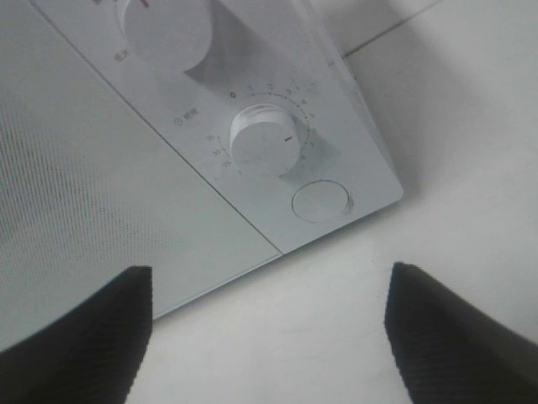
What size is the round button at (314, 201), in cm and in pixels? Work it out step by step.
Physical size ≈ 3.5 cm
Edge pixels: (293, 207), (348, 194)
Apparent size = √((348 − 293)² + (207 − 194)²) = 57 px
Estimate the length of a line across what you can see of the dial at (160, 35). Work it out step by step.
Physical size ≈ 3.6 cm
Edge pixels: (125, 35), (212, 35)
Apparent size = 212 − 125 = 87 px
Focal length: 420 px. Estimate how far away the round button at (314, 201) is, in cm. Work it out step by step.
Depth = focal length × physical size / apparent size = 420 × 3.5 / 57 = 25.8 cm
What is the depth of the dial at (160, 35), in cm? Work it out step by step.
Depth = focal length × physical size / apparent size = 420 × 3.6 / 87 = 17.4 cm
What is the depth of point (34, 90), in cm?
20.8
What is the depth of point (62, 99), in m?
0.212
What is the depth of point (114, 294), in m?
0.096
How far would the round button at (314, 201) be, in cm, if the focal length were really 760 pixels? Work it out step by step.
Depth = focal length × physical size / apparent size = 760 × 3.5 / 57 = 46.7 cm
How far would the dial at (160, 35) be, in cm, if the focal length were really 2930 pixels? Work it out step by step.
Depth = focal length × physical size / apparent size = 2930 × 3.6 / 87 = 121.2 cm
